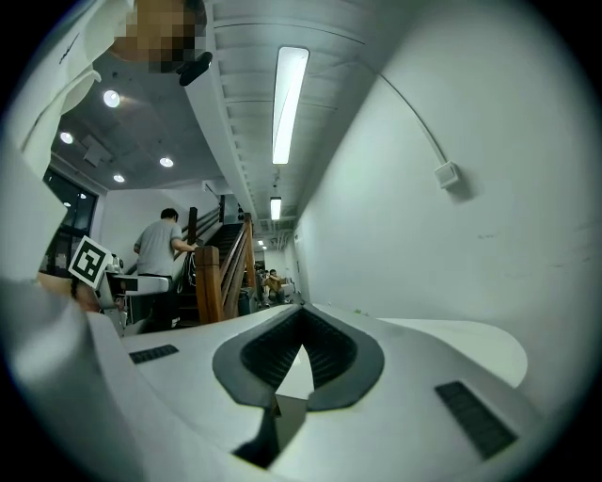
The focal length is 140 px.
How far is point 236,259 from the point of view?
77.81 inches

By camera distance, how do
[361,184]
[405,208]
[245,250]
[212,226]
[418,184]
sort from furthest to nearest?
1. [212,226]
2. [245,250]
3. [361,184]
4. [405,208]
5. [418,184]

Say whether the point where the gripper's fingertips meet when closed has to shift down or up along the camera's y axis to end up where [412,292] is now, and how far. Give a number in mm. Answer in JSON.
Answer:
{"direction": "down", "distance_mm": 275}

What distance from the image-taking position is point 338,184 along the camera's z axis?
1469 millimetres

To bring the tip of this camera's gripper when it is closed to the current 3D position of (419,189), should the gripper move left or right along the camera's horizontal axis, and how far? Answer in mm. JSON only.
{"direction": "right", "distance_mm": 598}

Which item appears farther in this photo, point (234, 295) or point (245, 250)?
point (245, 250)

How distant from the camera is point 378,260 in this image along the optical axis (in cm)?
94.7

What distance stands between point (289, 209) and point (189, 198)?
273.0 cm

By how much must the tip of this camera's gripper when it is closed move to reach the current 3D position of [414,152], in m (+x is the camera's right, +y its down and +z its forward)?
(0.589, -0.480, 0.461)

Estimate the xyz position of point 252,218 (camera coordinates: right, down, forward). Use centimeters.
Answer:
(-138.6, -42.6, 373.6)

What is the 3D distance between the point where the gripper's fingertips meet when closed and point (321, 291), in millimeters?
2384

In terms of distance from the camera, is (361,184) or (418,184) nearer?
(418,184)

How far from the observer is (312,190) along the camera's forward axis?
2375mm

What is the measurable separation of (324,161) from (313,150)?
12.10 inches

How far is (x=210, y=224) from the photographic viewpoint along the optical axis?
3.95m

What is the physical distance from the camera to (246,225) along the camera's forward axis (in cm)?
312.2

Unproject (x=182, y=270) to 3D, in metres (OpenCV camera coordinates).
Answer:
(-2.524, 0.755, 2.375)

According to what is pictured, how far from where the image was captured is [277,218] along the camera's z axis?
144.89 inches

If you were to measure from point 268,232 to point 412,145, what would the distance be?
14.939ft

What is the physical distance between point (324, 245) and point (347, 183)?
38.53 inches

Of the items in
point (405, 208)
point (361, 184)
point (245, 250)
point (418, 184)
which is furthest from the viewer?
point (245, 250)

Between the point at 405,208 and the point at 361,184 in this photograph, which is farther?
the point at 361,184

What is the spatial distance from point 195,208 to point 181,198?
0.50 meters

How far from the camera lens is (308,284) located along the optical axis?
122.89 inches

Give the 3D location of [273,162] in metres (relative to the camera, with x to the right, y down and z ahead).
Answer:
(-0.356, -0.856, 1.559)

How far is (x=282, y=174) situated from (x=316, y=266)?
175.6 cm

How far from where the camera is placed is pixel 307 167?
89.68 inches
